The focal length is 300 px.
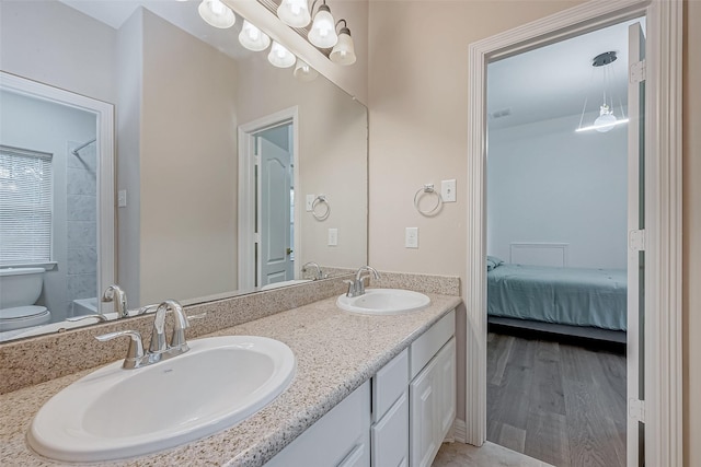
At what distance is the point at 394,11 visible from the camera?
5.98 ft

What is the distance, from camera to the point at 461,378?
1573 millimetres

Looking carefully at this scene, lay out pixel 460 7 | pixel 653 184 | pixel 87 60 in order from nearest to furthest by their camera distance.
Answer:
pixel 87 60
pixel 653 184
pixel 460 7

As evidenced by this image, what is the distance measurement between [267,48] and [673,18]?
5.37 ft

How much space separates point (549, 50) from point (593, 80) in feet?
3.33

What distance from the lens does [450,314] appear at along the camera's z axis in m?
1.49

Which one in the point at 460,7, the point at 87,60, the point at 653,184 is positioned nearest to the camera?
the point at 87,60

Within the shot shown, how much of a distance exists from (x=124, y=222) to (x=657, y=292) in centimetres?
194

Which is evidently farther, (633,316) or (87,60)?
(633,316)

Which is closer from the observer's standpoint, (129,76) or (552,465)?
(129,76)

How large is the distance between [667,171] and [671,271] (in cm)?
40

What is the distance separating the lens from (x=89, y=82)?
0.78 metres

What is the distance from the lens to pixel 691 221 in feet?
3.77

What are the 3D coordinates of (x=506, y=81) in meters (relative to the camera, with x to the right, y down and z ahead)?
(1.72, -1.68, 3.28)

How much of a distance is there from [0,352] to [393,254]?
1.56 meters

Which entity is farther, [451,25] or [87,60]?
[451,25]

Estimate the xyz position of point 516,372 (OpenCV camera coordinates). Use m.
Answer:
(1.31, 1.10, 2.35)

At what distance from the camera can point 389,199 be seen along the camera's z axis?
1.83m

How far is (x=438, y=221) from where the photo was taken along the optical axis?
165 centimetres

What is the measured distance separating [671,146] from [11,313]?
216 cm

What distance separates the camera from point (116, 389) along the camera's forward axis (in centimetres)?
63

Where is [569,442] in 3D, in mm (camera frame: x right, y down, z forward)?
(1146, 1097, 1556)

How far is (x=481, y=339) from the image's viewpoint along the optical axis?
1536 mm
